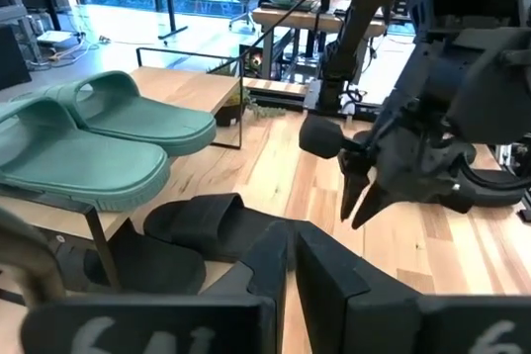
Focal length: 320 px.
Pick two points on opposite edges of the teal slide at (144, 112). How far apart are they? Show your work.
Actual size ≈ 18.3 cm
Endpoints: (54, 86), (215, 134)
Apparent size = √((215 - 54)² + (134 - 86)²) = 168 px
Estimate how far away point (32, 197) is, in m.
0.25
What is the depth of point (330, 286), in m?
0.07
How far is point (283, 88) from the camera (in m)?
0.92
